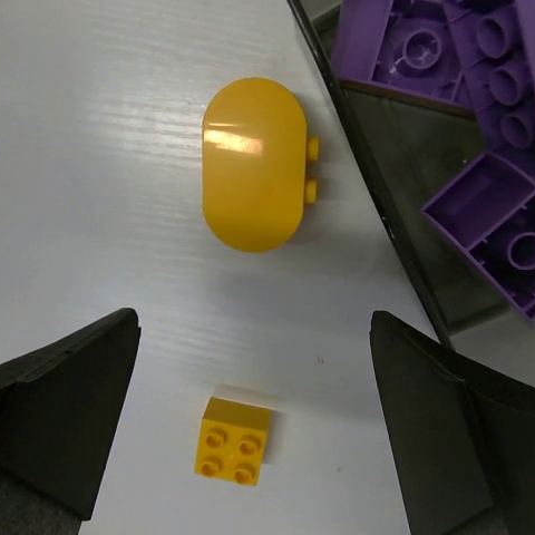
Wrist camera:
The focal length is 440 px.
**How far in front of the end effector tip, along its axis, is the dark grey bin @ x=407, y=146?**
7.4 centimeters

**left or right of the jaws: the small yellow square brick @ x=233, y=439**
left

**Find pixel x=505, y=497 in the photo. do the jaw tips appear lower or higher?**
higher

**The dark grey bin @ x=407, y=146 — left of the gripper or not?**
no

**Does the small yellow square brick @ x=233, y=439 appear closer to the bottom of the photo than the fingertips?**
yes

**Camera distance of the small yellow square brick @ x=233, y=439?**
20.4 centimeters

